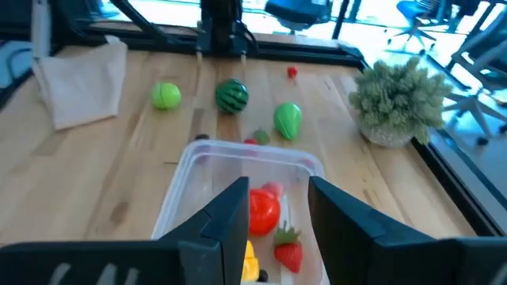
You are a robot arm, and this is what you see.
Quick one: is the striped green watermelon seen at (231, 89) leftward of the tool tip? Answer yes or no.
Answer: Yes.
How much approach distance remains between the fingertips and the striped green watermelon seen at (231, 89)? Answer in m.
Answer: Around 0.354 metres forward.
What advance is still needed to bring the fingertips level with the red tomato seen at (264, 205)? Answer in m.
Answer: Around 0.154 metres forward.
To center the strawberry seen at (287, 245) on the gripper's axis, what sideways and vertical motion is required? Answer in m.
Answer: In the tool frame, pointing the fingers straight at the strawberry seen at (287, 245) calls for a shift of 0.024 metres to the right and 0.150 metres down.
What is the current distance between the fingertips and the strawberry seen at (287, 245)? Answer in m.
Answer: I'd put it at 0.200 metres.
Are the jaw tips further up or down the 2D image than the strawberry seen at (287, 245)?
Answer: The jaw tips are further up in the 2D image.
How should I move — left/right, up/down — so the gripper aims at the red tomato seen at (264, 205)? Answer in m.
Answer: Jog 0.001 metres to the left and 0.114 metres down.
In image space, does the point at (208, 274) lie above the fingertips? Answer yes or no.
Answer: No.
